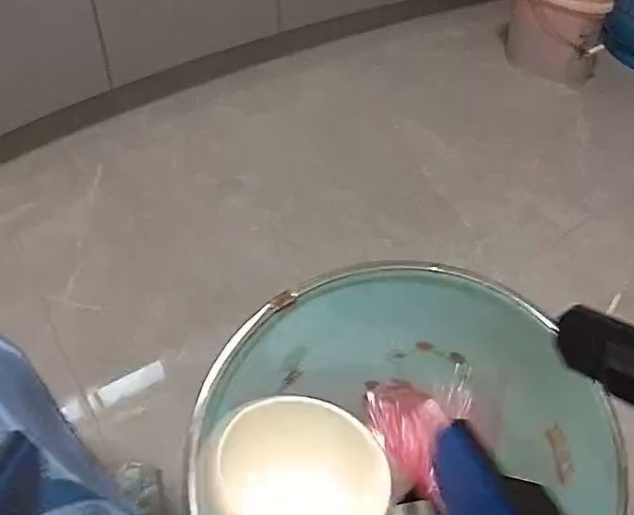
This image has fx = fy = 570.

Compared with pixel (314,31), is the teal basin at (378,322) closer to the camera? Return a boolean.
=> true
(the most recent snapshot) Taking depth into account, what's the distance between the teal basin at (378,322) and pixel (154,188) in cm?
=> 73.2 cm
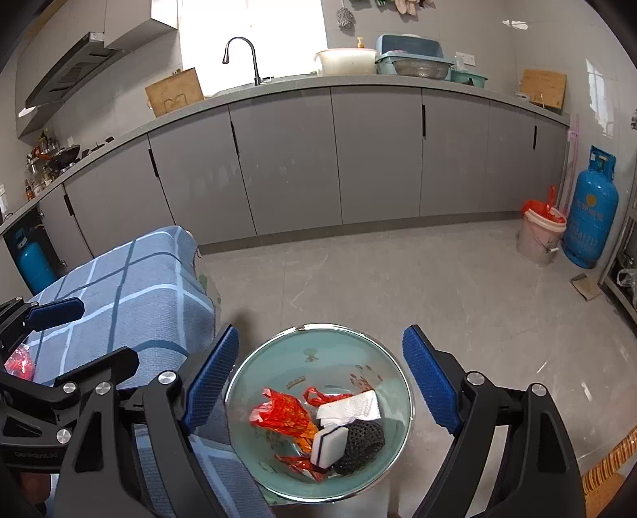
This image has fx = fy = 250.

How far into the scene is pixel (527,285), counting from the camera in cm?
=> 81.0 cm
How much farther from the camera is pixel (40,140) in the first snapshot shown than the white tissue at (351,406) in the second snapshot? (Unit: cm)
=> 69.3 cm
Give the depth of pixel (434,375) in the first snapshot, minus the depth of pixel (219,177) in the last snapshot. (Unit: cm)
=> -65.7 cm
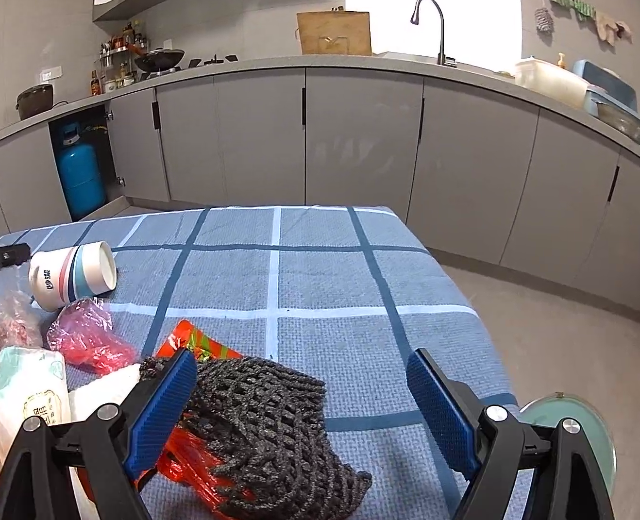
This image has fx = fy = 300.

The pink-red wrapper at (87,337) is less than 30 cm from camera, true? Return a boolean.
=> true
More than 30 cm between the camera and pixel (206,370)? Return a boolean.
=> false
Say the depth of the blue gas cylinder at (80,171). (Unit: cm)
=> 132.1 cm
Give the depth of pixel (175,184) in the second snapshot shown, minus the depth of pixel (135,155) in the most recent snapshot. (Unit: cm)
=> -40.9 cm
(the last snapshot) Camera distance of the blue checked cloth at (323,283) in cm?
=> 29.2 cm
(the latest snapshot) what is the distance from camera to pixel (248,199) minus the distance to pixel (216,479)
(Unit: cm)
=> 125.2 cm
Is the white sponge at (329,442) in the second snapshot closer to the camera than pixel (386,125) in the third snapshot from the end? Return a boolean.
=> true
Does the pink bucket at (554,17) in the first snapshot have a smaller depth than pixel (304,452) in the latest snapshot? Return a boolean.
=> false
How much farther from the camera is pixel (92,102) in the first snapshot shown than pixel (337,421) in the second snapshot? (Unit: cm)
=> 72.7 cm
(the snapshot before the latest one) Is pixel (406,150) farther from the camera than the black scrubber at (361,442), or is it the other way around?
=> pixel (406,150)
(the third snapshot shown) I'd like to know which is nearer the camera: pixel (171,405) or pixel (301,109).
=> pixel (171,405)
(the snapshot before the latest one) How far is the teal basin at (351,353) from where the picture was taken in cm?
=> 32.8 cm
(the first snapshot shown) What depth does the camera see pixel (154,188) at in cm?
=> 97.5 cm
